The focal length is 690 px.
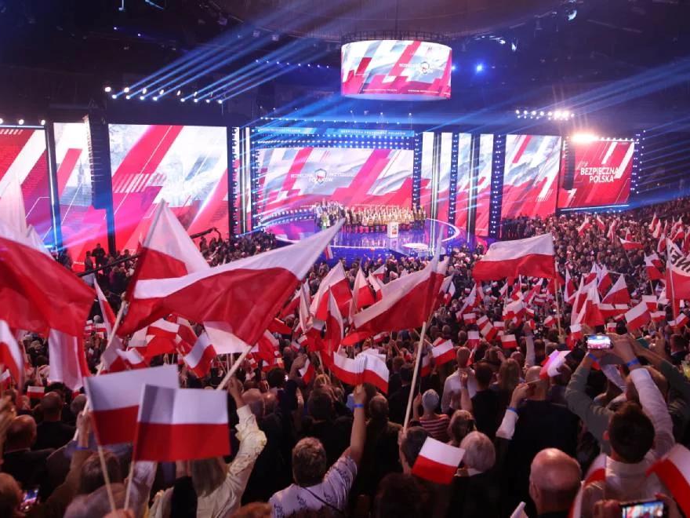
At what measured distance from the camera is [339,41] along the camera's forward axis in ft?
100

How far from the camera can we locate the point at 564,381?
5685 mm

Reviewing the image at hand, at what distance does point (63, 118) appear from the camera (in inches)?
860

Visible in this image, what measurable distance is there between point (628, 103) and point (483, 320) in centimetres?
3387

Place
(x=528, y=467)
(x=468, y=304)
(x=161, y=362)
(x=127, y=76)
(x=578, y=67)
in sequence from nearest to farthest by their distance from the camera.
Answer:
(x=528, y=467), (x=161, y=362), (x=468, y=304), (x=127, y=76), (x=578, y=67)

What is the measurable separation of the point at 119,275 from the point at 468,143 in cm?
2194

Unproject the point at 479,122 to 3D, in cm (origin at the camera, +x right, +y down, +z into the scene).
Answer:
(692, -699, 3511)

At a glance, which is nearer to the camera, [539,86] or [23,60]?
[23,60]

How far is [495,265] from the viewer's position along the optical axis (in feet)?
29.0

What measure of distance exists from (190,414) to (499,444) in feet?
7.47

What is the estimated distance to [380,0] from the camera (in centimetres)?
3035

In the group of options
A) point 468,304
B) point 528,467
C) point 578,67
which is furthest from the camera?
point 578,67

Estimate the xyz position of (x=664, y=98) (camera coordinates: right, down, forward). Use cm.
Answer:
(1880, -943, 3962)

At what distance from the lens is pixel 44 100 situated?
2049cm

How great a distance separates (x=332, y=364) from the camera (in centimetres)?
688

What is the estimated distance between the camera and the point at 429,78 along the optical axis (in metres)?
27.0

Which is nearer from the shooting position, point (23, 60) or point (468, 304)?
point (468, 304)

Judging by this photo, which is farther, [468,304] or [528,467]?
[468,304]

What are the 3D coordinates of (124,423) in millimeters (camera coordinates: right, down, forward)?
(-995, 743, 3181)

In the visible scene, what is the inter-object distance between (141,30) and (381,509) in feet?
66.4

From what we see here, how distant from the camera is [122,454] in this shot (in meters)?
4.38

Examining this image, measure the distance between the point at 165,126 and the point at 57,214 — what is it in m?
5.68

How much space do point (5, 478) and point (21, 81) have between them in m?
18.8
